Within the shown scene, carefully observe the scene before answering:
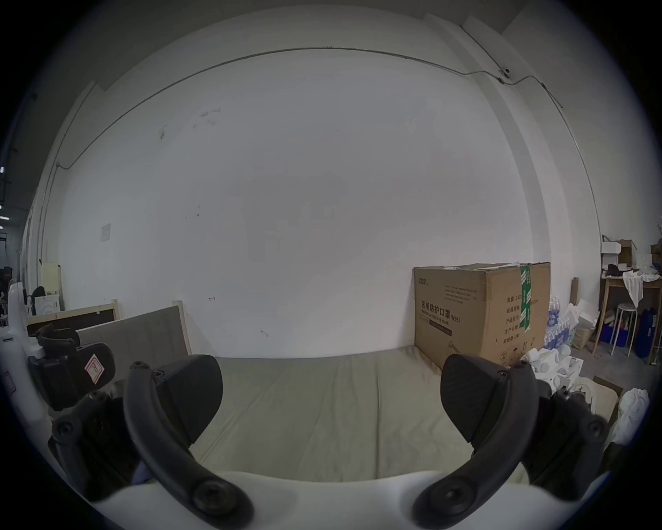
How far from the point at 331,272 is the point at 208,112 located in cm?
164.2

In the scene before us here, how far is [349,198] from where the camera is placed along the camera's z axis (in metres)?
1.10

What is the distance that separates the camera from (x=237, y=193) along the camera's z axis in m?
1.08

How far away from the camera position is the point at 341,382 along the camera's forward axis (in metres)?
0.80

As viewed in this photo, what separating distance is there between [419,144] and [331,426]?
5.387 ft

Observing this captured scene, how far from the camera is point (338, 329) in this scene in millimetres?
1104

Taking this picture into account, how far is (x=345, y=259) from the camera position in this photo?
43.48 inches

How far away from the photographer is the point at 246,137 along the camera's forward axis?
42.61 inches

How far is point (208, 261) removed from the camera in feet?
3.52

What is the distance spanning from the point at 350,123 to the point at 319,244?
87.0 centimetres

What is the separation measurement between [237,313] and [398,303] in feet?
3.21

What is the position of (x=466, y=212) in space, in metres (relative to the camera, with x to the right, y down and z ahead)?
(0.949, -0.373, 1.128)

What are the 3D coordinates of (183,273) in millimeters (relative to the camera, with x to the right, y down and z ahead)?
(-982, 51, 1065)

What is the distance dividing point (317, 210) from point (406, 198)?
0.56 m

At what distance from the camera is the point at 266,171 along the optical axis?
108.6cm

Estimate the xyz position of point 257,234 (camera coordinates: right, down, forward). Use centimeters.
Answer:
(-43.1, -18.3, 108.4)

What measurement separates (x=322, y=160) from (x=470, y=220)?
1.09 metres

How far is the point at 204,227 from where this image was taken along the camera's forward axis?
42.20 inches
